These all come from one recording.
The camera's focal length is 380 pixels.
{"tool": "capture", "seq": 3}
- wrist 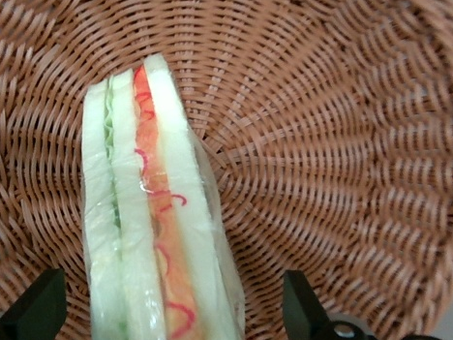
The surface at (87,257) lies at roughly 13.7 cm from the camera.
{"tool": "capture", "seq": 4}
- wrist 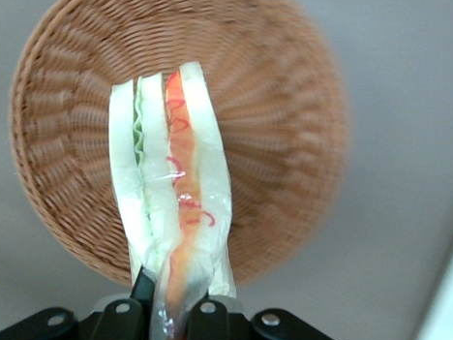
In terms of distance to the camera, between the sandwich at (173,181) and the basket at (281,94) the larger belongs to the basket.
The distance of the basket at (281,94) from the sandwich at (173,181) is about 20.9 cm.
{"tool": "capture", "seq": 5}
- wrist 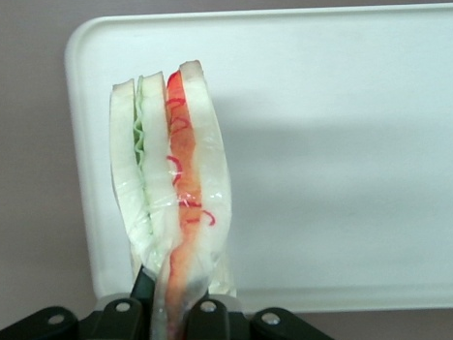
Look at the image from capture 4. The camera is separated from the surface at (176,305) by 13.2 cm.
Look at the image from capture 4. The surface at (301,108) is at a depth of 33.4 cm.
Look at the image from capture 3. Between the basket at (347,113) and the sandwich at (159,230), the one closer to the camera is the sandwich.
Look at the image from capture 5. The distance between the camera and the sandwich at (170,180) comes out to 15.7 cm.
